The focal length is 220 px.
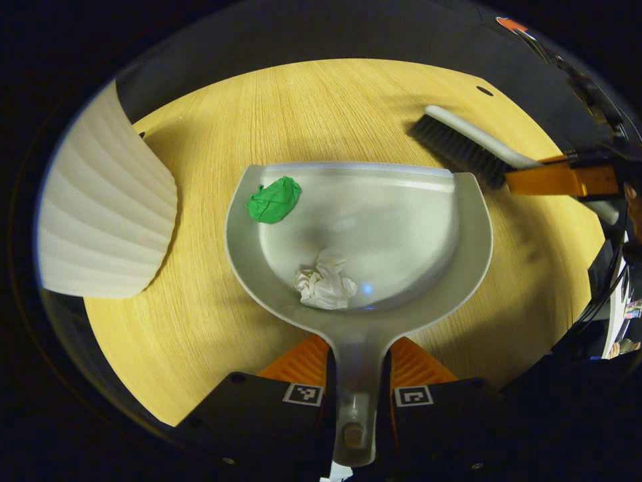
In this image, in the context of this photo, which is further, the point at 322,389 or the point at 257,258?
the point at 257,258

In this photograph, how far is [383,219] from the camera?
166 millimetres

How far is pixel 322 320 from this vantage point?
0.130 m

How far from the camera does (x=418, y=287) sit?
0.468 feet

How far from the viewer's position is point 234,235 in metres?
0.144

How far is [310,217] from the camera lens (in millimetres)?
171

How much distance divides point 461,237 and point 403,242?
0.158 feet

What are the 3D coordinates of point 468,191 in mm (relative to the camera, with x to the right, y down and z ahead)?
(120, -49, 142)

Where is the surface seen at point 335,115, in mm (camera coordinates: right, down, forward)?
(11, -173, 219)

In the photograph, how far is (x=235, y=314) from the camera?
173 millimetres

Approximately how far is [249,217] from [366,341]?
131 mm

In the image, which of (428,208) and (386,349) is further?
(428,208)

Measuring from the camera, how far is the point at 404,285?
0.146 m

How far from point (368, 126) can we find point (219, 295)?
258mm

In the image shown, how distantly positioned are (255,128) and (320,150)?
0.094 metres

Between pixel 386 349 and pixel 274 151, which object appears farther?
pixel 274 151

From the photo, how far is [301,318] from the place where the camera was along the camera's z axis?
5.03 inches

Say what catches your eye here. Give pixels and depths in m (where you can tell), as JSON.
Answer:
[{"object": "white crumpled paper", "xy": [325, 286], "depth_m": 0.147}, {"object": "broom", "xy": [464, 144]}, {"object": "grey dustpan", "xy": [464, 268], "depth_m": 0.126}, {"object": "green paper ball", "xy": [273, 199], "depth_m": 0.158}, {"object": "white ribbed garbage bin", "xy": [103, 214]}, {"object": "wooden desktop", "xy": [303, 107]}]
